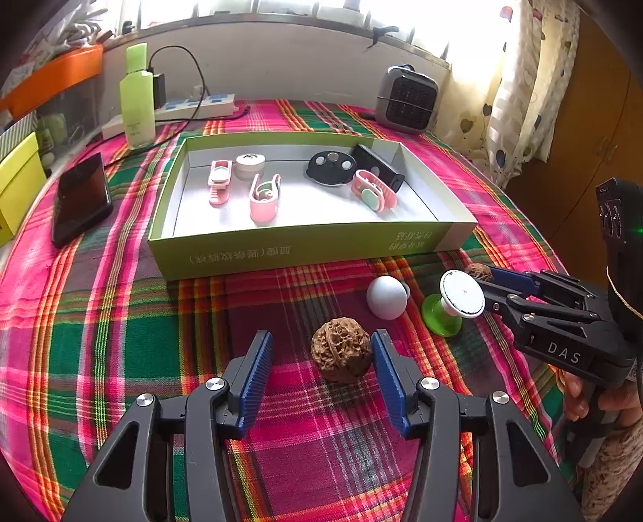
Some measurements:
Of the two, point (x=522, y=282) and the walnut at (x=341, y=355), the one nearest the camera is the walnut at (x=341, y=355).
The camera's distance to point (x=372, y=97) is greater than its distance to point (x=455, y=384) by 42.0 centimetres.
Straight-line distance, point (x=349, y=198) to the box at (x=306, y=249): 9.4 centimetres.
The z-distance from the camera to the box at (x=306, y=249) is 14.7 centimetres.
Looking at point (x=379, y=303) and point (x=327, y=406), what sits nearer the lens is point (x=327, y=406).
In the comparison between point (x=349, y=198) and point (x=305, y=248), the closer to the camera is point (x=305, y=248).
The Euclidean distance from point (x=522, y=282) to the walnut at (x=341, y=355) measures 15.4 centimetres.
